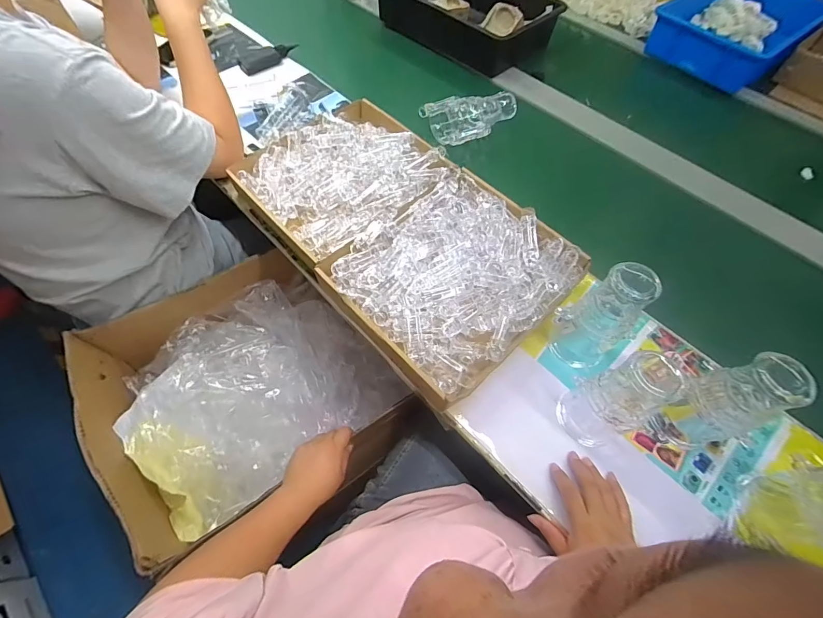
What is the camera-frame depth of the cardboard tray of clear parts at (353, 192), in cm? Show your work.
Edge pixels: (275, 222), (411, 132)
Physical size across the line of sight ≈ 28.3 cm
Size in the image = √((411 − 275)² + (222 − 132)²) = 163 px
Focal length ≈ 390 px
Distance from the camera = focal length × physical size ÷ size in the image = 390 × 28.3 ÷ 163 = 67.7 cm
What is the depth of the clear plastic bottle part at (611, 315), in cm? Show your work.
Edge pixels: (558, 358), (653, 271)
Physical size across the line of sight ≈ 16.7 cm
Size in the image = √((653 − 558)² + (358 − 271)²) = 129 px
Distance from the camera = focal length × physical size ÷ size in the image = 390 × 16.7 ÷ 129 = 50.5 cm
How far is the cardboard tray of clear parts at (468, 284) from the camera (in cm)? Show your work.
Edge pixels: (382, 352), (528, 210)
Physical size across the line of sight ≈ 30.2 cm
Size in the image = √((528 − 382)² + (352 − 210)²) = 204 px
Distance from the camera = focal length × physical size ÷ size in the image = 390 × 30.2 ÷ 204 = 57.7 cm
